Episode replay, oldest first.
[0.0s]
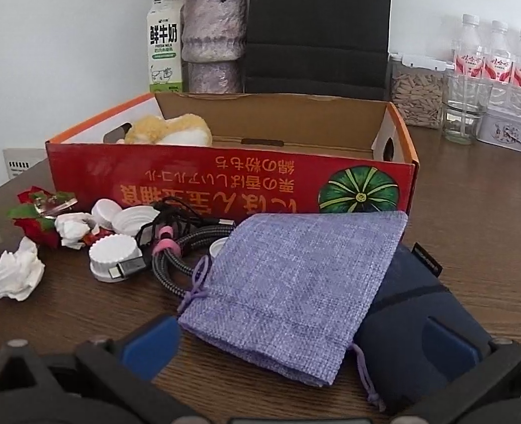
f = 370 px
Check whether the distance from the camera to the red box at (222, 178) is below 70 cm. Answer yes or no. yes
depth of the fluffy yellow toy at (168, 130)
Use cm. 38.7 cm
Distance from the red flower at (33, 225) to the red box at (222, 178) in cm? 16.3 cm
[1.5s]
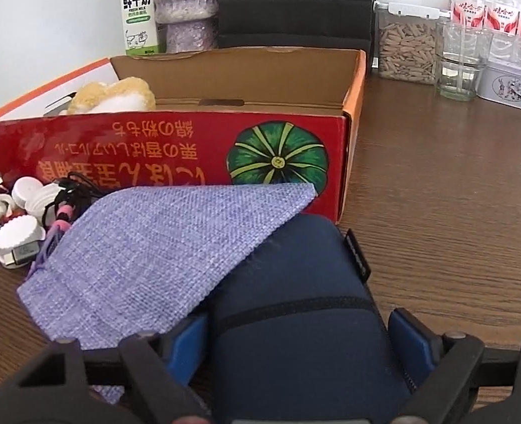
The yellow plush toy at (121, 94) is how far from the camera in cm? 33.1 cm
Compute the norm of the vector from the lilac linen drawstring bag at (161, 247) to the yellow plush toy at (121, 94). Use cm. 23.9 cm
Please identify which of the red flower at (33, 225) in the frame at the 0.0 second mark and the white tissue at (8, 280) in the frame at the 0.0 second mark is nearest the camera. the white tissue
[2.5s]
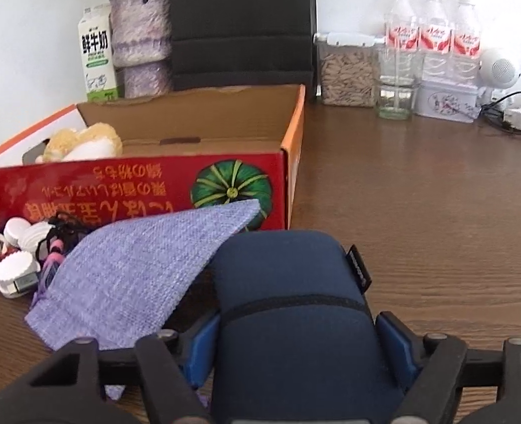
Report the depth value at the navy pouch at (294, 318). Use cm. 11.6 cm
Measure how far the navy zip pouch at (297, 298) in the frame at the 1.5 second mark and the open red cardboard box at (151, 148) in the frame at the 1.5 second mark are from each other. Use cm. 14.8 cm
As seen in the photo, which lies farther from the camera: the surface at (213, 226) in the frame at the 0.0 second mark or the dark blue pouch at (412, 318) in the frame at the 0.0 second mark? the surface at (213, 226) in the frame at the 0.0 second mark
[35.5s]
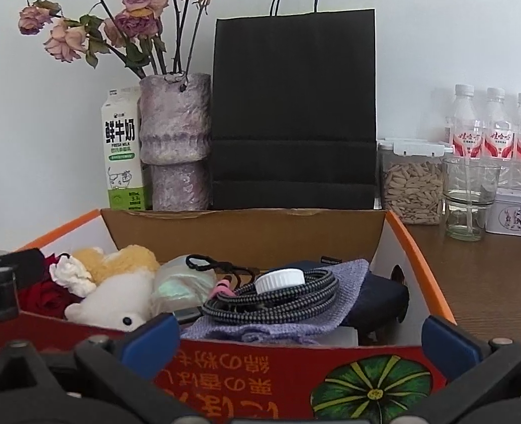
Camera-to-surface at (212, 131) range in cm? 57.5 cm
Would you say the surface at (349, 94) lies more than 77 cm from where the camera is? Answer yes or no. no
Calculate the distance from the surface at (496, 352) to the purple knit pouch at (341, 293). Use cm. 15.5 cm
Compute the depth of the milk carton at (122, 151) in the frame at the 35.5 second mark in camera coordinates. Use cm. 63.8 cm
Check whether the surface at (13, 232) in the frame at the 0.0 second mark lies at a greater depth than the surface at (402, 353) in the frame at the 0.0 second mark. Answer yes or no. yes
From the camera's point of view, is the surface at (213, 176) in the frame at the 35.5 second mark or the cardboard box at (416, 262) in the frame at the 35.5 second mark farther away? the surface at (213, 176) in the frame at the 35.5 second mark
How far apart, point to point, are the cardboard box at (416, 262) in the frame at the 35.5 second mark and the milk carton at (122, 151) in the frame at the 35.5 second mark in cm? 55.7 cm
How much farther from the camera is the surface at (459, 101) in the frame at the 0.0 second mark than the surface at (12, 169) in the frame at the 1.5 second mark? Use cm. 27.4 cm
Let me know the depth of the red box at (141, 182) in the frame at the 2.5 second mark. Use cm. 26.4 cm
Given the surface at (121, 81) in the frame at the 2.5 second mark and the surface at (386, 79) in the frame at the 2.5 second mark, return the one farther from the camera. the surface at (121, 81) in the frame at the 2.5 second mark
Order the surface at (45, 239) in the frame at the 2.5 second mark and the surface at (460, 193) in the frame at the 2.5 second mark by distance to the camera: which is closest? the surface at (45, 239) in the frame at the 2.5 second mark
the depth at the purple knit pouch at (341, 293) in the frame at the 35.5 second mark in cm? 22.6 cm
